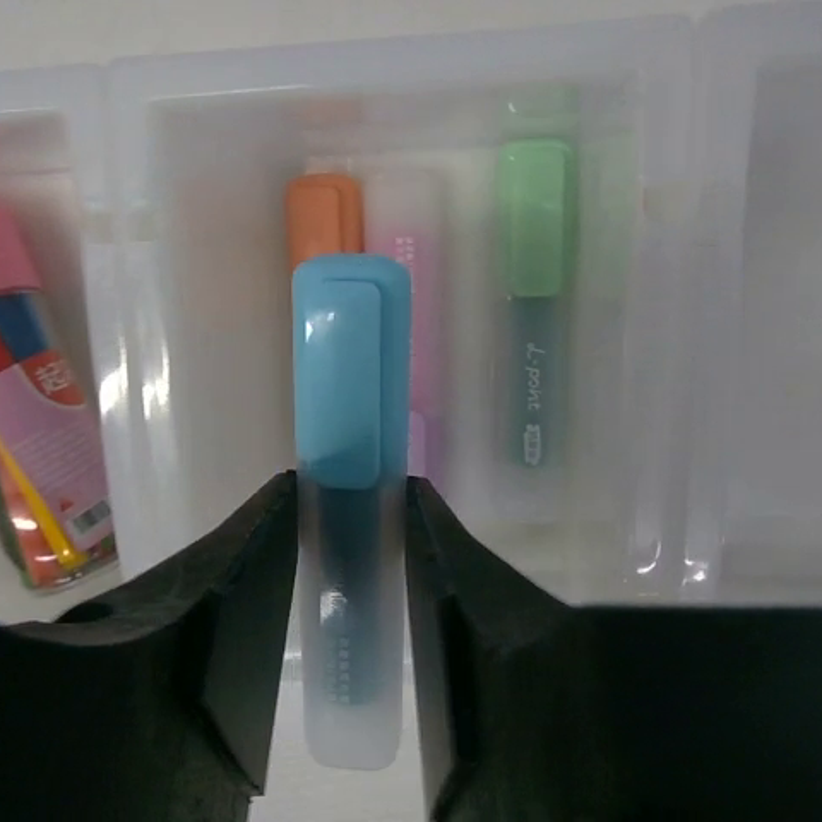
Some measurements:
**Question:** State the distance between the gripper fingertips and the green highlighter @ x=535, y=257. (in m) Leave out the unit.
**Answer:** 0.097

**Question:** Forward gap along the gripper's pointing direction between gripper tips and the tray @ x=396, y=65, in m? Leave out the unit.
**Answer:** 0.063

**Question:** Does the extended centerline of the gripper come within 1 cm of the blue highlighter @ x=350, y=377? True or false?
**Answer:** false

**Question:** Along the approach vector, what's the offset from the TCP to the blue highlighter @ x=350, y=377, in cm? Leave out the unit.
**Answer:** 0.7

